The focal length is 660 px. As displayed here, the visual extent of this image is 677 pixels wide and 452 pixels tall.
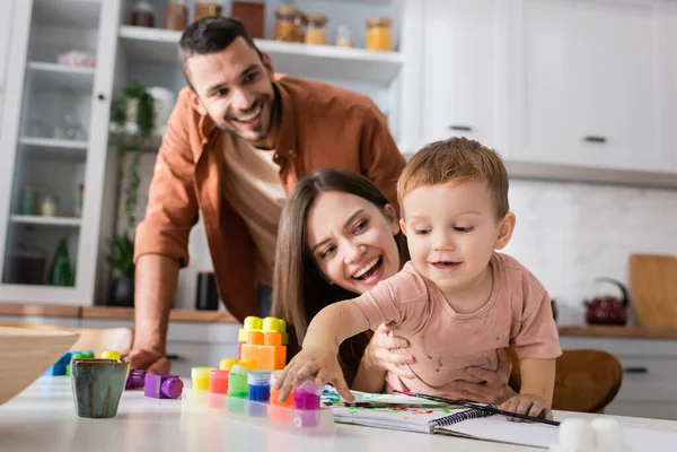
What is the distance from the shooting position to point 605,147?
326 centimetres

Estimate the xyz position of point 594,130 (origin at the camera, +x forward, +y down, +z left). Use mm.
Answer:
(3270, -470, -1259)

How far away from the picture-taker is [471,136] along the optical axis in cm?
315

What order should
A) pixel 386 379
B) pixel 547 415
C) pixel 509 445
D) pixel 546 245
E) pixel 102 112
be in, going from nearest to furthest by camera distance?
pixel 509 445, pixel 547 415, pixel 386 379, pixel 102 112, pixel 546 245

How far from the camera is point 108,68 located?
300 centimetres

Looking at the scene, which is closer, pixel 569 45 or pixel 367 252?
pixel 367 252

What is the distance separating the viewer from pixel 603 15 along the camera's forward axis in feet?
11.0

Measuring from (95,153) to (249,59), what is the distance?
4.98ft

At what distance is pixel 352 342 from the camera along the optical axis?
1431 millimetres

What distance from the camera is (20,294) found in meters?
2.85

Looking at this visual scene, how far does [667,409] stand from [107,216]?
8.89 feet

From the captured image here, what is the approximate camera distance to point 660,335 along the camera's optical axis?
297 centimetres

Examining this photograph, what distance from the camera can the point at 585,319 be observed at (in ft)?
11.2

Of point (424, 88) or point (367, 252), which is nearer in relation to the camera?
point (367, 252)

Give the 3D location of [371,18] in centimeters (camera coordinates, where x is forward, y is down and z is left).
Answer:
(329, -103, -17)

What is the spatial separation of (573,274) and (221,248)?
2187 millimetres

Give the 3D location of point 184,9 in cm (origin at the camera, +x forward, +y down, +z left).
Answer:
(318, -104, 74)

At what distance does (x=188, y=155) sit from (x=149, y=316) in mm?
504

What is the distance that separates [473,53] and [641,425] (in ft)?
8.67

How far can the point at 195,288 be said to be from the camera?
324cm

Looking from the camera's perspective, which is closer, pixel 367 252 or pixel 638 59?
pixel 367 252

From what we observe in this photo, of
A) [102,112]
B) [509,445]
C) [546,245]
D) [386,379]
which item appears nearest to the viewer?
[509,445]

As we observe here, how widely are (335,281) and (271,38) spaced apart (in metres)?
2.24
